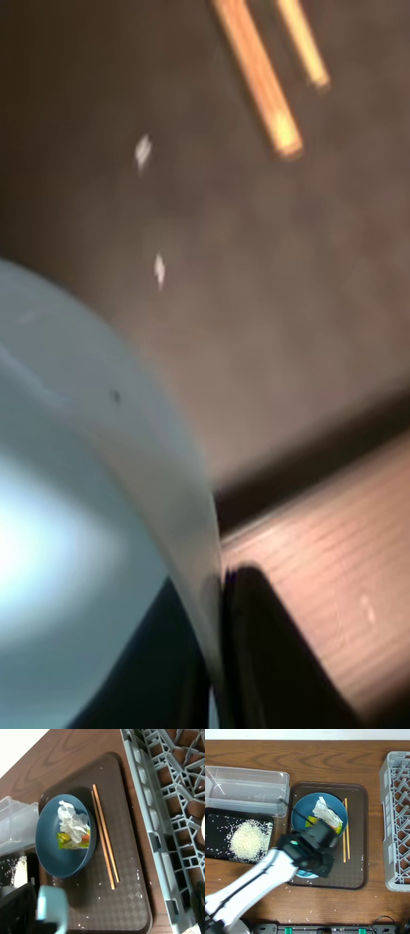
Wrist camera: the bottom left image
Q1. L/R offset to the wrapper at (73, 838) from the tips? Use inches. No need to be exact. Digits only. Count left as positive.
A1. 4

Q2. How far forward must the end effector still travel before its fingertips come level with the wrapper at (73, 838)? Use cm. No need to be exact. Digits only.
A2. 31

